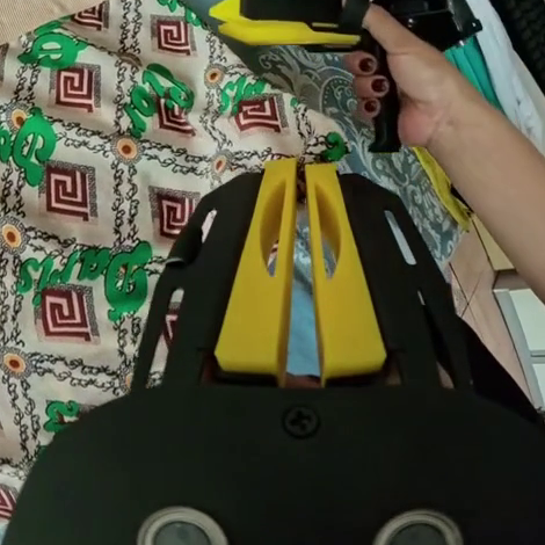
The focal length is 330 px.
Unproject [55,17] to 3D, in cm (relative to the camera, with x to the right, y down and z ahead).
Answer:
(-24.6, -24.6, 23.0)

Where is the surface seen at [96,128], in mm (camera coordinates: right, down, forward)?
(-167, -123, 258)

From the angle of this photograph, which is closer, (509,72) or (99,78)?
(99,78)

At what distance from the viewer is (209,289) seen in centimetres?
8.1

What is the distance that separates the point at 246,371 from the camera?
7.1 centimetres

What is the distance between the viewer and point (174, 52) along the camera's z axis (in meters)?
0.29

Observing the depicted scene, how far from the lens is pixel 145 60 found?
278mm

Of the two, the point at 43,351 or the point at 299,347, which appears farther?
the point at 299,347

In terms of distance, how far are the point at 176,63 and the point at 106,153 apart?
0.13 m

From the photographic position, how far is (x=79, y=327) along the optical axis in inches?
10.08

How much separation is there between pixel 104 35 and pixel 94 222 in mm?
200

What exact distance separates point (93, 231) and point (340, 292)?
25.4cm

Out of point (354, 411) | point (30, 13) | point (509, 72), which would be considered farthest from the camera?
point (509, 72)

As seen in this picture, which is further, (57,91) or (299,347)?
(299,347)

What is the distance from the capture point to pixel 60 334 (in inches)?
9.83

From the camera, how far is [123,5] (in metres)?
0.26

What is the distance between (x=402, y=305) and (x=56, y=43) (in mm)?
372

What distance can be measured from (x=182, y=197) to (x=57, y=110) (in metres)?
0.15

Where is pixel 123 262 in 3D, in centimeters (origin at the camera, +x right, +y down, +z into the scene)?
(-12.9, -0.3, 27.2)

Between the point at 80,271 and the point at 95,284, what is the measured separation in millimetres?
17

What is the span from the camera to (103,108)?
260 mm

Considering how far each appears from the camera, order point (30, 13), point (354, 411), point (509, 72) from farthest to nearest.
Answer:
point (509, 72)
point (30, 13)
point (354, 411)

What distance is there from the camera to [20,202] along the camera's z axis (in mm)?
235
